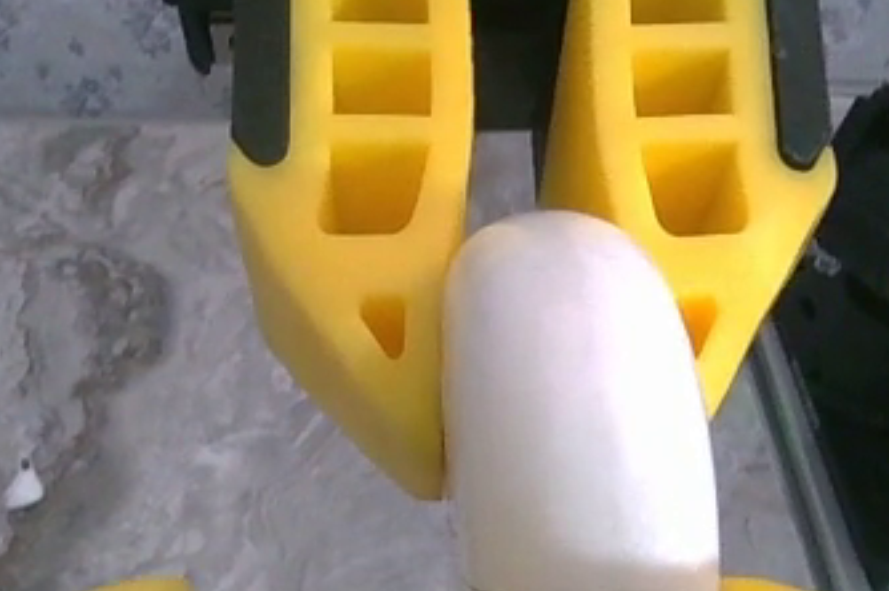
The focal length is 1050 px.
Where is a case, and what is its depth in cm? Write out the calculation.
Position in the image: (578, 488)
Endpoints: (451, 498), (712, 462)
Apparent size = sqrt((712 - 451)**2 + (498 - 462)**2) = 263 px
True size ~ 2.1 cm
Depth = focal length * true size / apparent size = 1050 * 2.1 / 263 = 8.4 cm
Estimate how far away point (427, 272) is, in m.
0.103
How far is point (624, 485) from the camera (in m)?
0.077
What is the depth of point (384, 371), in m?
0.101
